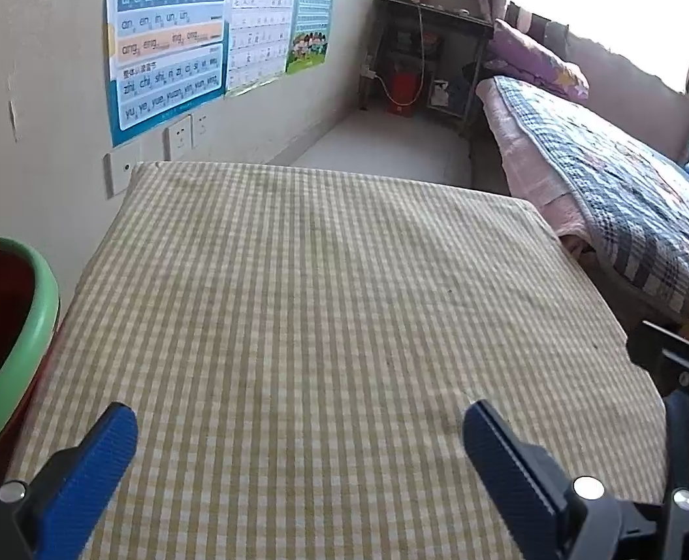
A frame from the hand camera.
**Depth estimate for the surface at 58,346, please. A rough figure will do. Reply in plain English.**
23 cm, roughly.

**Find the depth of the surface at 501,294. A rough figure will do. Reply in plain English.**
37 cm.

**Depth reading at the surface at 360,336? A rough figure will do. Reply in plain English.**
It's about 30 cm away.

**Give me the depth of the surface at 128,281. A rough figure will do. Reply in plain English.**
Roughly 29 cm from the viewpoint.

